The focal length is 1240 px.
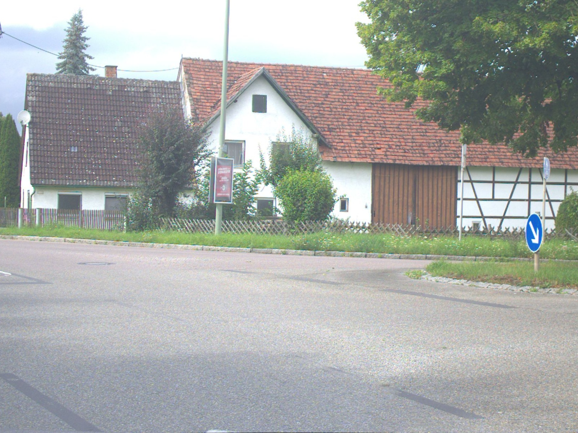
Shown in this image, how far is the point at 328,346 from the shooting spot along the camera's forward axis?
38.9 ft

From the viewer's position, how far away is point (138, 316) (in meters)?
14.3

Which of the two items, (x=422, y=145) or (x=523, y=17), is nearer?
(x=523, y=17)

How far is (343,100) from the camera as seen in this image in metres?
60.2

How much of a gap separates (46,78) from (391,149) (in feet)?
54.3

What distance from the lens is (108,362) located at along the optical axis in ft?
34.7

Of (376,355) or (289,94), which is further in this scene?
(289,94)

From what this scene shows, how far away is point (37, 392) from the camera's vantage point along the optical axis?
9.16 meters

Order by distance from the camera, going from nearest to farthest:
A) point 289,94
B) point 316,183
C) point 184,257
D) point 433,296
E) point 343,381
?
point 343,381
point 433,296
point 184,257
point 316,183
point 289,94

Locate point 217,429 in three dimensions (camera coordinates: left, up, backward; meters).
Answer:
(0.45, -1.35, -7.88)

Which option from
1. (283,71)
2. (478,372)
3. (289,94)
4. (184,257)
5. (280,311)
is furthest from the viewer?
(283,71)

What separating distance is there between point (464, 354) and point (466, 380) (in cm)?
137

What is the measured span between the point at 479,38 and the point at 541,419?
11.6 meters

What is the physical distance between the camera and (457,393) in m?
9.23

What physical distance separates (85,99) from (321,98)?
11.3 meters

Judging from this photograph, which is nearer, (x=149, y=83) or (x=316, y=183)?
(x=316, y=183)

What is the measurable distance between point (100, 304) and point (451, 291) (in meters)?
5.33

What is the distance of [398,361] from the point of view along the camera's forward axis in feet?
35.8

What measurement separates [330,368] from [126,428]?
9.22 ft

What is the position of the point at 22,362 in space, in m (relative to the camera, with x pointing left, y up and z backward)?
(2.28, -1.24, -10.57)

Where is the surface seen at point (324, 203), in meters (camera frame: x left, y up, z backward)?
(-1.08, 0.39, -37.96)

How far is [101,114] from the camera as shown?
57.3 metres

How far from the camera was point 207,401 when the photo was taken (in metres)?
8.76
